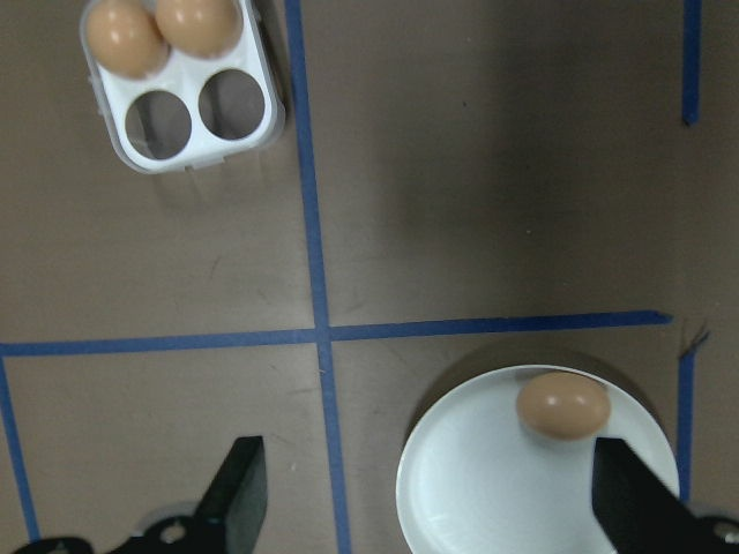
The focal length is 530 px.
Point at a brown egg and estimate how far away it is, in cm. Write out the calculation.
Pixel: (201, 28)
Edges: (161, 29), (241, 29)
Apparent size = 241 - 161 = 80 px
Actual size ≈ 4.3 cm
Distance from the camera = focal length × actual size / apparent size = 530 × 4.3 / 80 = 28.5 cm
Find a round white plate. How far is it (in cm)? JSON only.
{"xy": [483, 485], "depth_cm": 37.2}
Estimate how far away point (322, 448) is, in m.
0.381
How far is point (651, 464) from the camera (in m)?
0.354
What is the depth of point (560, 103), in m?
0.330
